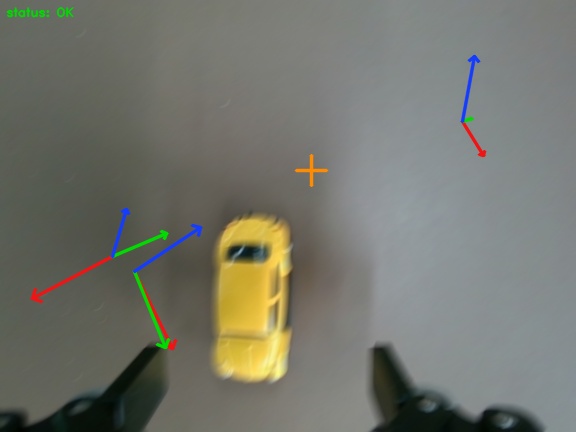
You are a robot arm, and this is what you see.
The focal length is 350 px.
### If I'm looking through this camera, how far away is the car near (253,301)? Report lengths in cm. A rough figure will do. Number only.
20

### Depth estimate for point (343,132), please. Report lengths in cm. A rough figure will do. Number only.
23

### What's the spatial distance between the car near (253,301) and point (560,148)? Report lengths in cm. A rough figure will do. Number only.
21

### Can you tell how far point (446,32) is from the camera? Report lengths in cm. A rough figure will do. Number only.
22

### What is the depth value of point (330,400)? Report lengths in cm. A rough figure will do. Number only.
24

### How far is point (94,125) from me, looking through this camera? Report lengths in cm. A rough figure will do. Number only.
25

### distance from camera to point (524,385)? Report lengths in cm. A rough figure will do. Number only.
22

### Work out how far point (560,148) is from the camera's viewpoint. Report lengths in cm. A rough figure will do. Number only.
21

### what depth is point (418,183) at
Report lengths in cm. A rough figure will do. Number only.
22

